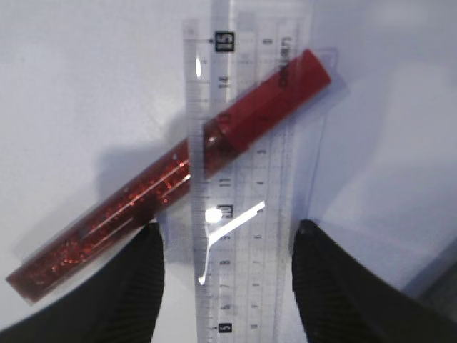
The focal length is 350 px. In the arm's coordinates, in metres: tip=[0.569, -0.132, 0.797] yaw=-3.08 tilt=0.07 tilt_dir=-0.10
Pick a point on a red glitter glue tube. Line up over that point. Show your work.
Red glitter glue tube: pixel (129, 215)
Where the gripper would land: (226, 231)
Offset right in the picture ≈ -0.031 m
Offset up in the picture ≈ 0.009 m
Picture right, in the arm's axes = (cos(yaw), sin(yaw)) = (cos(-3.08), sin(-3.08)) = (-0.998, -0.062)
Picture up, in the arm's axes = (-sin(yaw), cos(yaw)) = (0.062, -0.998)
Move = offset right · picture right + offset up · picture up = -0.031 · (-0.998, -0.062) + 0.009 · (0.062, -0.998) = (0.031, -0.007) m
New position = tip + move = (0.569, -0.132) + (0.031, -0.007) = (0.600, -0.139) m
Length of the move = √(0.031² + (-0.007)²) = 0.032 m
Lined up to begin with (within 0.02 m)? 0.032 ≥ 0.02, so no
